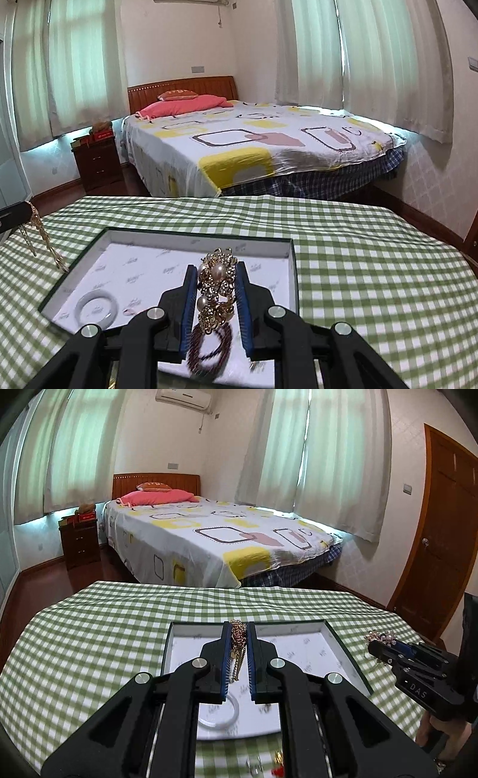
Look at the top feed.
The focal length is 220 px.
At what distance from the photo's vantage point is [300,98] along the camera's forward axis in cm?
178.4

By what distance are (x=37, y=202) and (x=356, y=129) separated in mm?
3049

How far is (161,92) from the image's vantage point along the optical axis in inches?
87.86

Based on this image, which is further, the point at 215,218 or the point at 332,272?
the point at 215,218

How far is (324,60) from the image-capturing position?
143.9 cm

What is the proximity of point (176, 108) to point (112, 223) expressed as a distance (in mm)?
1779

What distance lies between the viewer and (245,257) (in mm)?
324

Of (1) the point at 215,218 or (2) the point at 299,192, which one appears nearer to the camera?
(1) the point at 215,218

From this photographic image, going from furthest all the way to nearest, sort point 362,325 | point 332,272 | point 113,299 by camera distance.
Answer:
point 332,272 > point 113,299 > point 362,325

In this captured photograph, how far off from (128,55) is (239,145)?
2.27 metres

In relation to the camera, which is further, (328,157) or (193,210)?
(328,157)

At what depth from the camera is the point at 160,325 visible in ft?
0.21

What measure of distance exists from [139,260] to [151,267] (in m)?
0.03

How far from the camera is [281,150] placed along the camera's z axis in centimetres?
65.0

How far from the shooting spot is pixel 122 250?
0.34 m

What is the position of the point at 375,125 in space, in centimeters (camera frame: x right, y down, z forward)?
(99.1, -51.4, 130.4)

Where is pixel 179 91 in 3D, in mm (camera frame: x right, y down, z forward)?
(-592, -1111, 2082)

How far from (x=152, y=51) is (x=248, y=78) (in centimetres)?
122.5

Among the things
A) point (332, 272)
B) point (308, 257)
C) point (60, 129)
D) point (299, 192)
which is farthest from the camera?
point (60, 129)

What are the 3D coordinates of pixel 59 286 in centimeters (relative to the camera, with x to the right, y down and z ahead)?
(-26.3, 13.0, 21.9)

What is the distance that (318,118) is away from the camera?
51.97 inches

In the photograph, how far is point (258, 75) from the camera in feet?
7.57

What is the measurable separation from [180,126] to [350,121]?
3.572 ft
